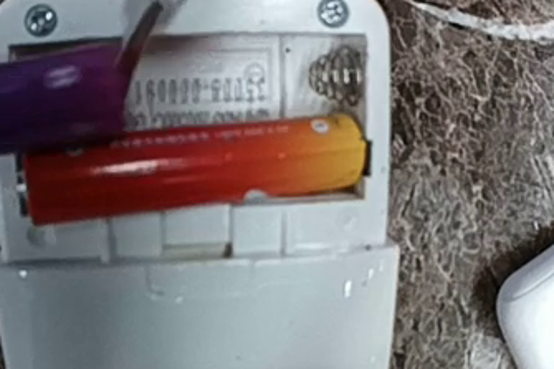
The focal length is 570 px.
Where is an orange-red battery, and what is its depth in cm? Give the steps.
Position in the image: (172, 167)
Edge pixels: (28, 185), (365, 148)
Apparent size = √((365 - 28)² + (185 - 148)²) = 339 px
Physical size ≈ 4.2 cm
Distance from the camera = focal length · physical size / apparent size = 570 · 4.2 / 339 = 7.1 cm
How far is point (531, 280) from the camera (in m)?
0.11
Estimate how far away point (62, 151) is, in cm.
6.4
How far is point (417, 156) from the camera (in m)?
0.14
